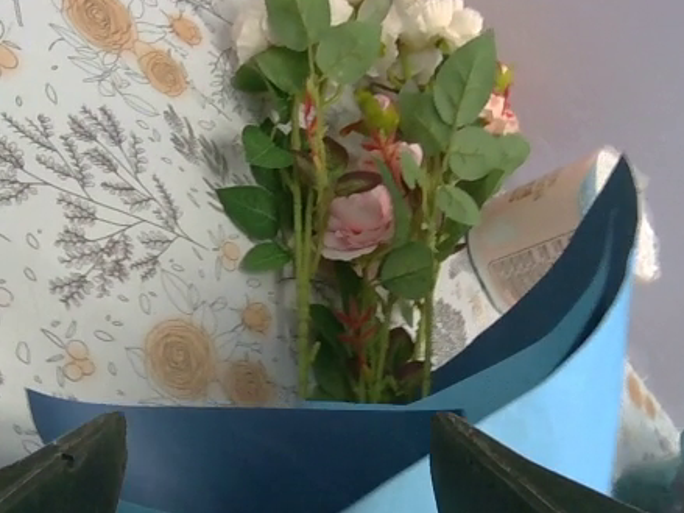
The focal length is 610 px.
At what distance from the camera does the pink rose located at <362, 217> appear? -> around 345 millimeters
Measure the width of the pink rose located at <362, 217> from the image. -> around 39 millimeters
